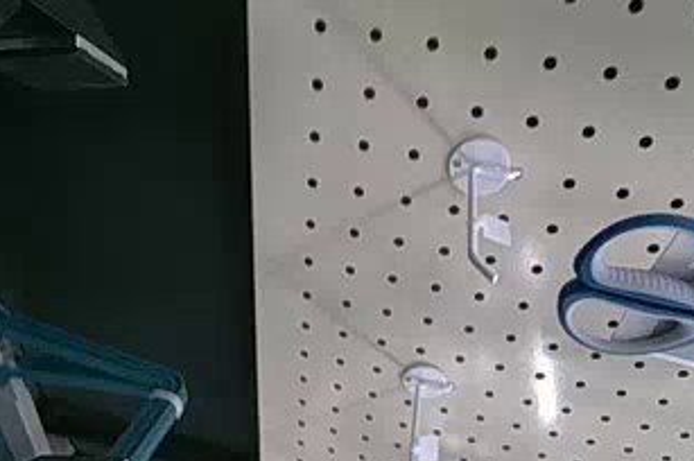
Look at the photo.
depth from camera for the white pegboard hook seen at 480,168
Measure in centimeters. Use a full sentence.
The distance from the camera to the white pegboard hook seen at 480,168 is 26.9 cm.

